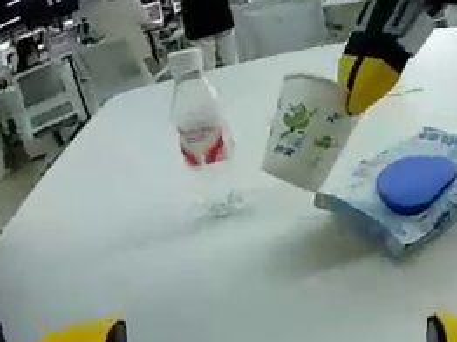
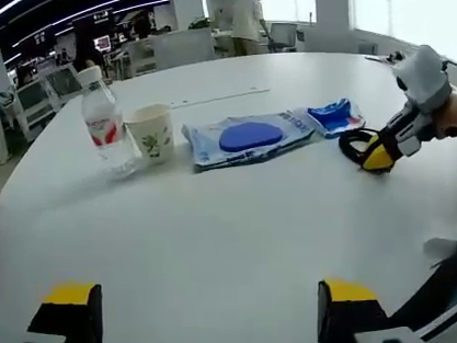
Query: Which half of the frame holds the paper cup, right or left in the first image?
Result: Right
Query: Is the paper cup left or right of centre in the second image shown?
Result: Left
